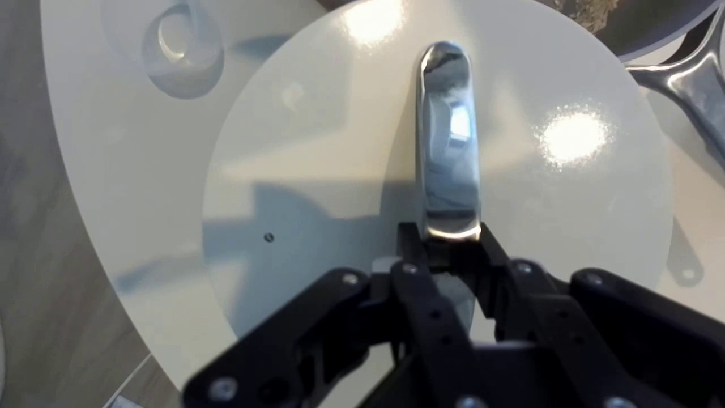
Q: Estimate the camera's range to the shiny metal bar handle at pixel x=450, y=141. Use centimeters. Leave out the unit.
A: 15.6
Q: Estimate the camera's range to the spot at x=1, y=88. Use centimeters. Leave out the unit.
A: 114.6
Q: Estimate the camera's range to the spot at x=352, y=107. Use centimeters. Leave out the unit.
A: 17.3
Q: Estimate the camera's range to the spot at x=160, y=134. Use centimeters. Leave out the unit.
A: 37.1
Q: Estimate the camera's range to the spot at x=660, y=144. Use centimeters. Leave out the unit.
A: 18.1
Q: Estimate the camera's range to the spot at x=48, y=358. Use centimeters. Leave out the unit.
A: 131.6
